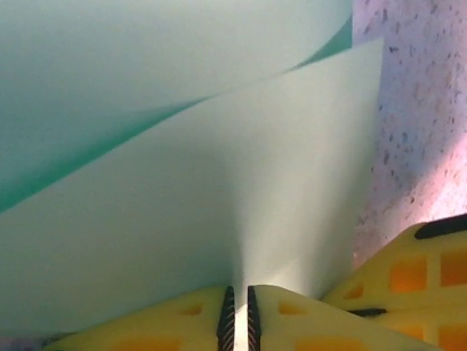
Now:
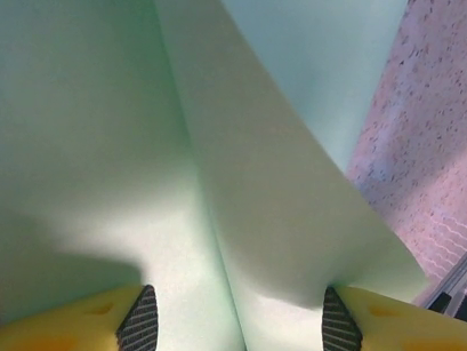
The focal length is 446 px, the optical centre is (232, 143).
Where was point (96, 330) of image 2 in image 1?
on the gripper
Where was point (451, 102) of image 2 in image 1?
out of view
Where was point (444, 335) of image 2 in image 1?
on the gripper
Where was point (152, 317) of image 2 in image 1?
on the gripper
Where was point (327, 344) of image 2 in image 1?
on the gripper
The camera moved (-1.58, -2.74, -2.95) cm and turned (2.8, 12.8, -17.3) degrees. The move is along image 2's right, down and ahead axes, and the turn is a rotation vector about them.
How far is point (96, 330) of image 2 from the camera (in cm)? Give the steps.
In image 1: it moves with the camera, so can't triangulate
Estimated depth ~ 6.9 cm
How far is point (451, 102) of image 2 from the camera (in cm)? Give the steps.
In image 1: out of view, so can't triangulate
Estimated depth ~ 19.6 cm
